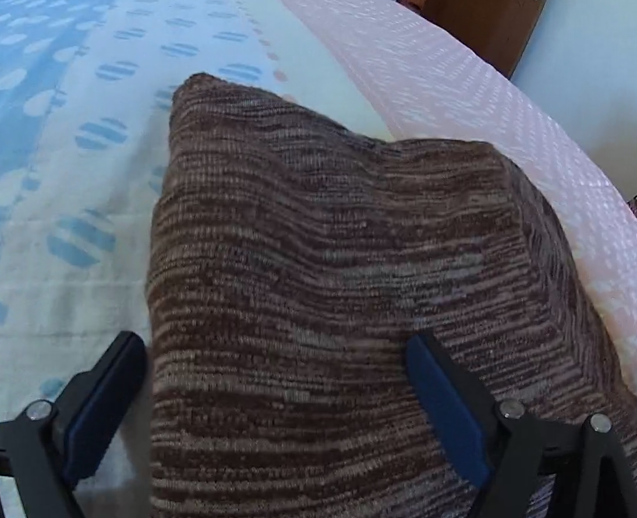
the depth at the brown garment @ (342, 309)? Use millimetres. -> 114 mm.
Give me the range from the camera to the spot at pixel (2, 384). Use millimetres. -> 74 mm.
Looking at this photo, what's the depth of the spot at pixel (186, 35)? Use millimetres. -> 245 mm.
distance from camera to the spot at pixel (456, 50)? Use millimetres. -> 474 mm.
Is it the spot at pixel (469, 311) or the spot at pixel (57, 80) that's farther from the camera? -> The spot at pixel (57, 80).
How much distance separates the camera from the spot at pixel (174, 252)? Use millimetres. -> 92 mm.
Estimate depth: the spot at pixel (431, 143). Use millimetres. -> 177 mm.
